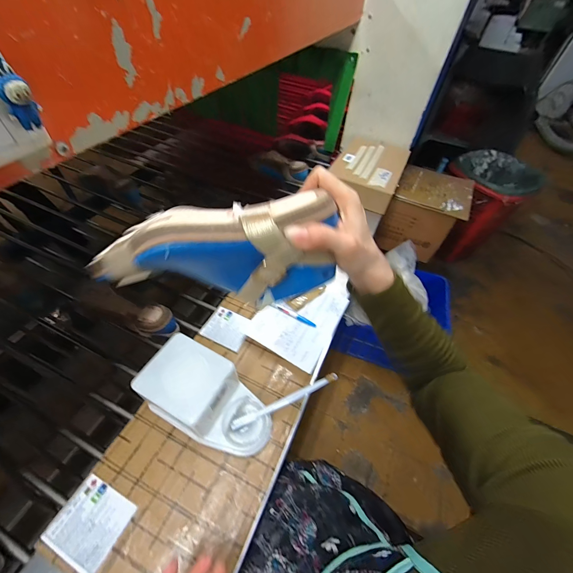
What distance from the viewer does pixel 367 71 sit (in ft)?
2.880

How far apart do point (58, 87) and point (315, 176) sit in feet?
0.692

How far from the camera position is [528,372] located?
167.6 centimetres

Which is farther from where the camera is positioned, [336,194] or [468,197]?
[468,197]

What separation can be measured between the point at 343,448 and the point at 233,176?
3.878 ft

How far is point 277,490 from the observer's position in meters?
0.425

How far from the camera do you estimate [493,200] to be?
1.493 meters

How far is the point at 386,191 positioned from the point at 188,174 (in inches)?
31.18

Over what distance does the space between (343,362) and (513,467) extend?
1288 mm

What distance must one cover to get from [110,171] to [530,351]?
232.6cm

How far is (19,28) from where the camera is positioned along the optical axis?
0.176m

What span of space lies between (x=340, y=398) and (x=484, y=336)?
975mm

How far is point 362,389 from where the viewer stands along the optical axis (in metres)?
1.287

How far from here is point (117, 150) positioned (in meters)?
1.085

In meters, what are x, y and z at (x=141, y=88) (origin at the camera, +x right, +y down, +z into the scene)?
(-0.140, -0.191, 0.263)

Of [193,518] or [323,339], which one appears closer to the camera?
[193,518]

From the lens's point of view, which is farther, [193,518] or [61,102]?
[193,518]

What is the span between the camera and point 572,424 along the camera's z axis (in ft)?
5.056

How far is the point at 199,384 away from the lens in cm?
36.6

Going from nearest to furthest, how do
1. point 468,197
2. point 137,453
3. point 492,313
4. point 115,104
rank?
point 115,104
point 137,453
point 468,197
point 492,313

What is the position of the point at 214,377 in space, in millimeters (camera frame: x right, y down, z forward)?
(-99, 125, 377)

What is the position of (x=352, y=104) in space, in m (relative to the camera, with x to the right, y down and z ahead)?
(0.231, -0.639, 0.957)

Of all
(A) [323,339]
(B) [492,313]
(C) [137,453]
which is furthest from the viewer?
(B) [492,313]
